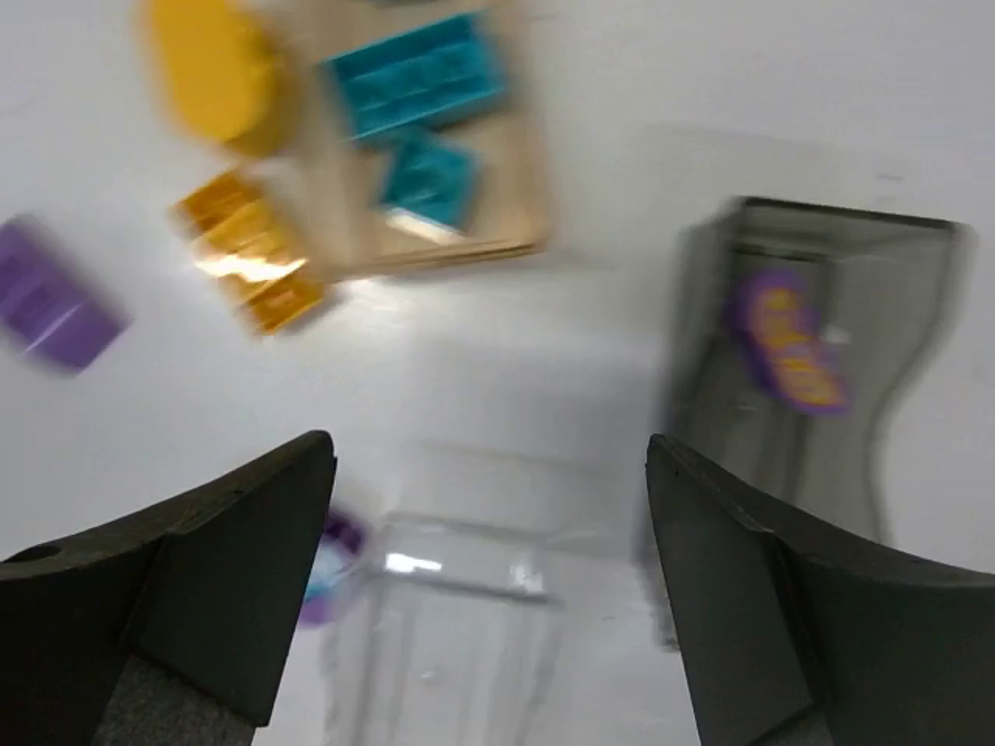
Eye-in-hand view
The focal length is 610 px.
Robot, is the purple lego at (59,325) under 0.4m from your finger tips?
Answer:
yes
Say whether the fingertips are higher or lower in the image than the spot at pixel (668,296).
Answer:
lower
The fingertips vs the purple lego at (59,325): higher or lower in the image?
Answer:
lower
